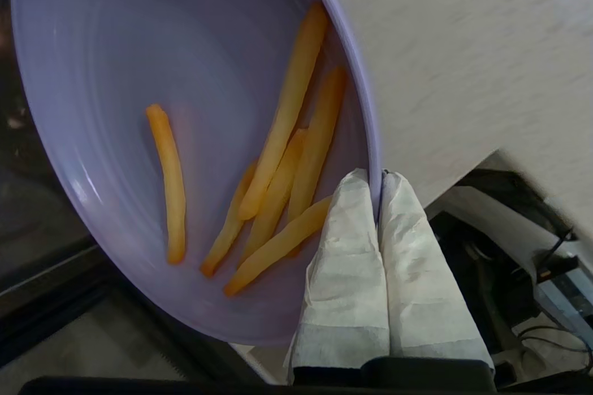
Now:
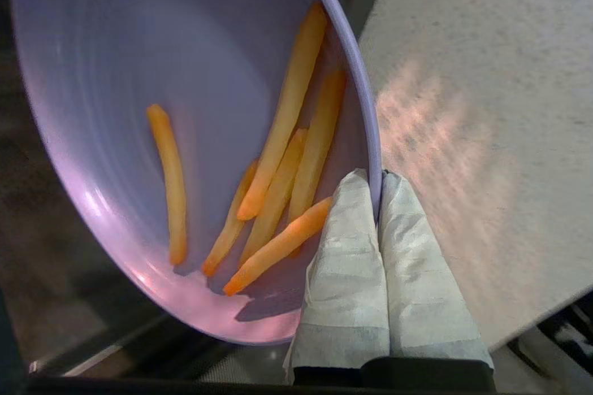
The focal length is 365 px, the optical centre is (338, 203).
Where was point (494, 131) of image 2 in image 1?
hidden
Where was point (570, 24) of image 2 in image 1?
hidden
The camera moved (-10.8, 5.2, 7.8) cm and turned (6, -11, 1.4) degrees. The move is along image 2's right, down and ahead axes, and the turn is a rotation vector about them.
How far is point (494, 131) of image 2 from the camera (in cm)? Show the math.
Match in image 1: hidden, so can't triangulate
Depth ≈ 27.8 cm
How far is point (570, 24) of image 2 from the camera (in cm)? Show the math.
Match in image 1: hidden, so can't triangulate
Depth ≈ 22.6 cm
